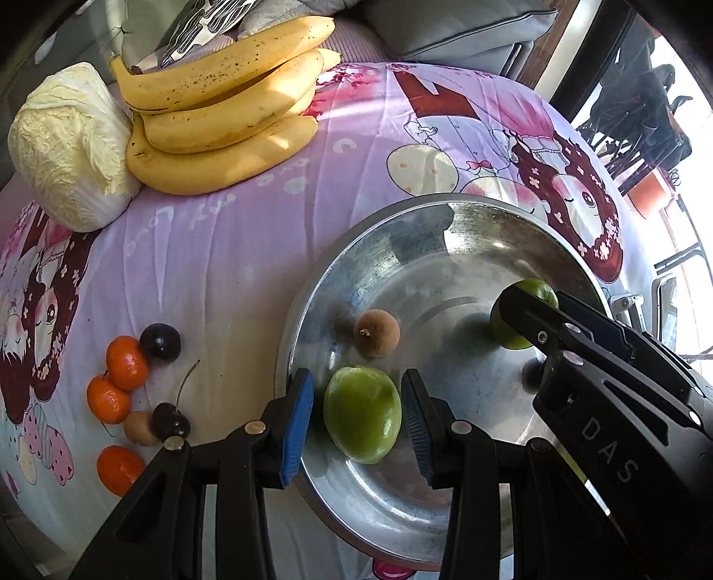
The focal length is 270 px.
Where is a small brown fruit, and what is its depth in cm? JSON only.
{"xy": [377, 333], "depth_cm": 14.4}
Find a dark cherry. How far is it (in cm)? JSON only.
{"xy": [159, 341], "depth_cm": 13.8}
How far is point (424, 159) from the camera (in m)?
0.197
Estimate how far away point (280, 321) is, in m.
0.161
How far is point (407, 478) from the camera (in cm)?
13.9
